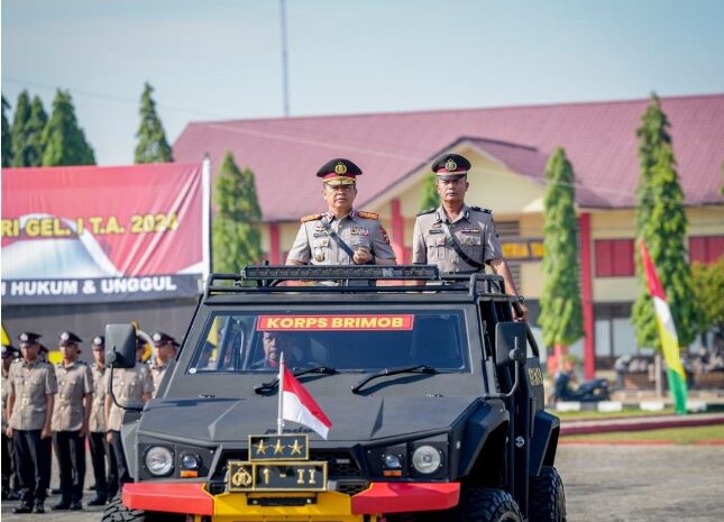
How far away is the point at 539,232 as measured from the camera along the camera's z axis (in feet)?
186

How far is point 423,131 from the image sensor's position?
2468 inches

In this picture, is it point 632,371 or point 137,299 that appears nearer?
point 137,299

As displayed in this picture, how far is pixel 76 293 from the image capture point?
22812 millimetres

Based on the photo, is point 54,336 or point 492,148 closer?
point 54,336

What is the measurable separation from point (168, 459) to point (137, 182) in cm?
1473

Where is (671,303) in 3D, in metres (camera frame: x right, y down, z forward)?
(8.81, 1.21, 48.00)

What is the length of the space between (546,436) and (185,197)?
41.6ft

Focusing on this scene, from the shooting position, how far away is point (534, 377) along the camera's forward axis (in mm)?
10500

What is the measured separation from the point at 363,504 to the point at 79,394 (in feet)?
35.4

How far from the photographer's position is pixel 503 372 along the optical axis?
31.2ft

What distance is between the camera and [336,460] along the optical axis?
8047mm

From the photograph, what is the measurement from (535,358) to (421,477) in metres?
3.07

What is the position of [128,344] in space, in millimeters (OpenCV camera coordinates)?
(-1256, 447, 9078)

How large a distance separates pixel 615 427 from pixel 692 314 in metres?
18.7

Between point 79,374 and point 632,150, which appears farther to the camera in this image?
point 632,150

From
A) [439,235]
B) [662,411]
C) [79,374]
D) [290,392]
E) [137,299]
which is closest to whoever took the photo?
[290,392]

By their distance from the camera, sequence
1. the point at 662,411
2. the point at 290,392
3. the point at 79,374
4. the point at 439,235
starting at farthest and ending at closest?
the point at 662,411 > the point at 79,374 > the point at 439,235 > the point at 290,392

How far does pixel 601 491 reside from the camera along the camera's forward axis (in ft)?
58.7

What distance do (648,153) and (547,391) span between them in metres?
9.43

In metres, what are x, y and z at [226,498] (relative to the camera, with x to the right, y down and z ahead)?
(-0.64, 1.12, 7.91)

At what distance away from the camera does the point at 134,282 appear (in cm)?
2248

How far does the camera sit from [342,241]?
11.1 meters
